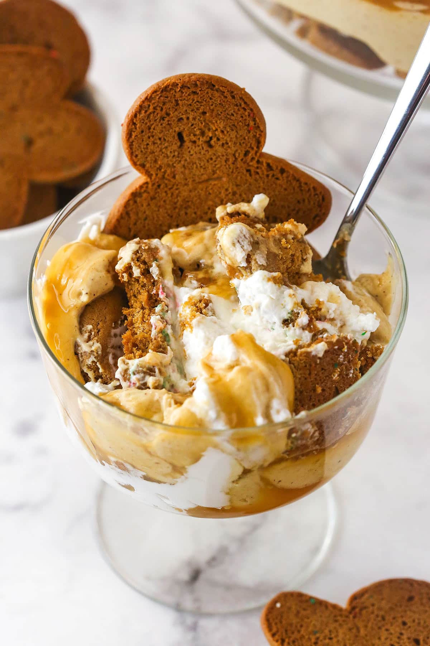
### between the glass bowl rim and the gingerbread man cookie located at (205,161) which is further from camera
The gingerbread man cookie

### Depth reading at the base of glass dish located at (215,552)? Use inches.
About 14.5 inches

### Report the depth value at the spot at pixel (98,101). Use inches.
About 18.2 inches

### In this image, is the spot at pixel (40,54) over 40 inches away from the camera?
No

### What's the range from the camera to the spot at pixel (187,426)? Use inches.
About 10.8 inches

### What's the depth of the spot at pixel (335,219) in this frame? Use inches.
About 13.6 inches

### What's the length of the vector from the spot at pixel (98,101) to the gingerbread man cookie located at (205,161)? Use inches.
About 5.8 inches

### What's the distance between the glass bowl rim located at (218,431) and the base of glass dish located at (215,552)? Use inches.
About 4.5 inches

